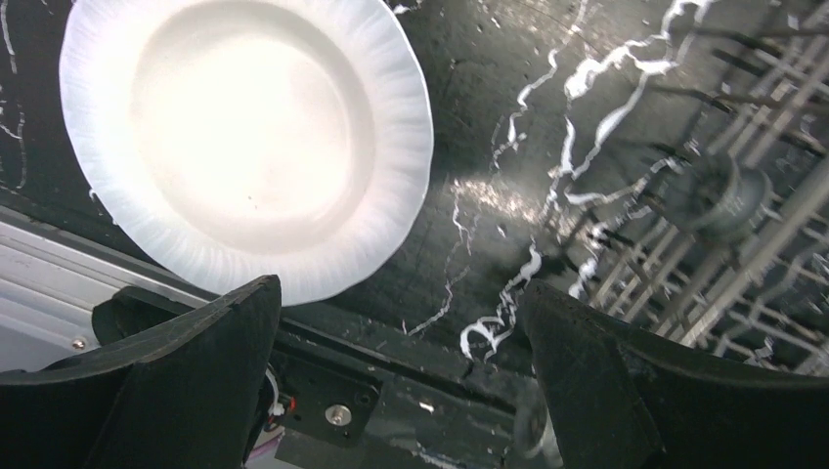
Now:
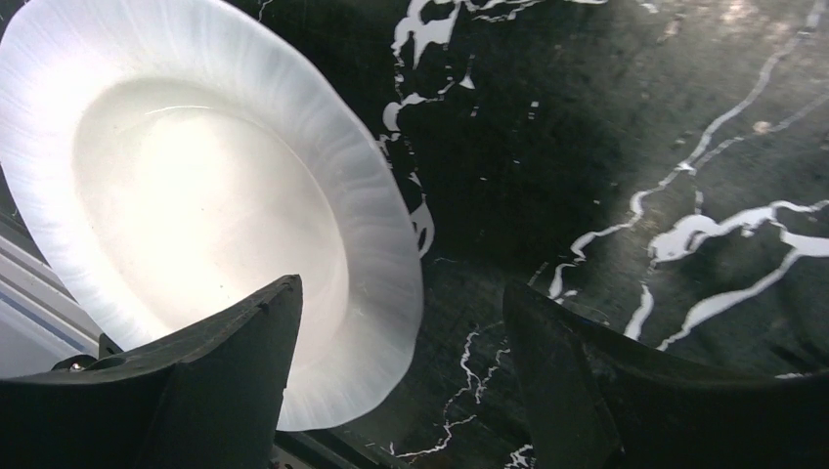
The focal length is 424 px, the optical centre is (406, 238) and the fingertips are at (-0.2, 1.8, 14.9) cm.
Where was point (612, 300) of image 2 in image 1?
[549, 135]
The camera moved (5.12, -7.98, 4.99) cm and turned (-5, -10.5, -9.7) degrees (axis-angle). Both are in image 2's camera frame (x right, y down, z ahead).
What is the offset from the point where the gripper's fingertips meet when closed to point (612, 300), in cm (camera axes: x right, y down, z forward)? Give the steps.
In image 1: (549, 135)
Lens distortion: small
With the camera's turn undone = (549, 135) rotated by (5, 10.5, 9.7) degrees = (668, 120)
Disparity in y = 120 - 300 = -180 px
Pixels from centre = 120 - 238 = -118 px
Depth = (focal length * move down - pixels from centre * move ahead) / disparity = (424 * (-7.98) - (-118) * 4.99) / (-180) = (-3383.52 - (-588.82)) / (-180) = -2794.7 / (-180) = 15.5 cm
Right of the camera = (x - centre x) * depth / focal length = (612 - 406) * 15.5 / 424 = 7.5 cm
Down from the camera = (y - centre y) * depth / focal length = (300 - 238) * 15.5 / 424 = 2.3 cm
From the fingertips = (right, down, depth) - fingertips = (7.5, 2.3, 15.5) - (-0.2, 1.8, 14.9) = (7.7, 0.5, 0.6) cm
If I closed now, would that point be between the fingertips? no
